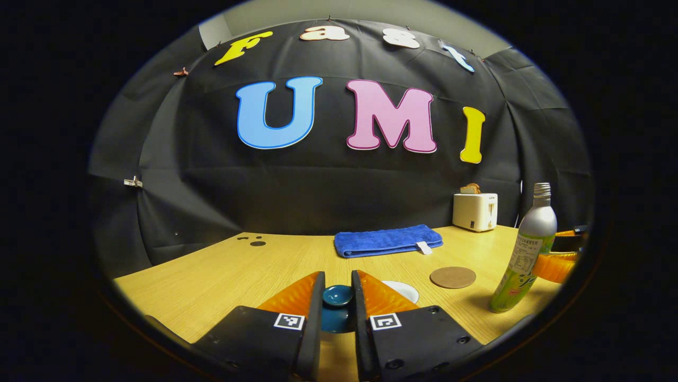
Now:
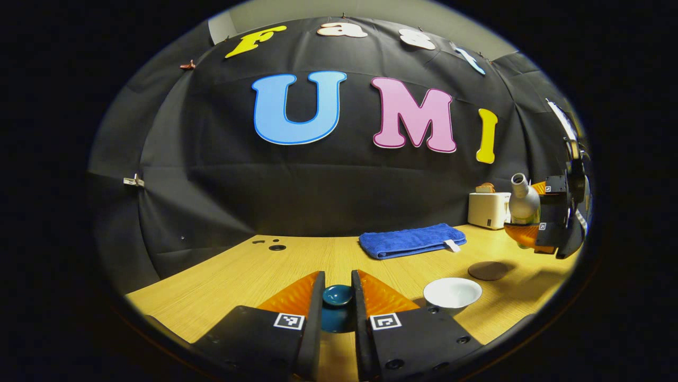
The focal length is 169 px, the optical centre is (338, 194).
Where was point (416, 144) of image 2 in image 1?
[392, 145]
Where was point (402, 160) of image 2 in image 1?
[377, 161]
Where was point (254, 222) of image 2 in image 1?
[241, 220]
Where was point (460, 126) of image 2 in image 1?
[441, 125]
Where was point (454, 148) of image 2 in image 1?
[434, 148]
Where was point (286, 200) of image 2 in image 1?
[267, 200]
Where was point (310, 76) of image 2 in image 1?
[288, 83]
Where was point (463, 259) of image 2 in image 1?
[431, 262]
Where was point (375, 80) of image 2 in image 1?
[350, 83]
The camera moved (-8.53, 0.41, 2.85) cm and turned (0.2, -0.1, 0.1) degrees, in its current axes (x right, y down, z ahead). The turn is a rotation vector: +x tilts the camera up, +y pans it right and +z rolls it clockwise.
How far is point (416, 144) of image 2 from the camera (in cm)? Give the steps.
Same point in image 1: (392, 145)
Lens distortion: too large to triangulate
Depth ≈ 55.0 cm
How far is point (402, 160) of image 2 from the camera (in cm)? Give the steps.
Same point in image 1: (377, 161)
Lens distortion: too large to triangulate
Depth ≈ 56.7 cm
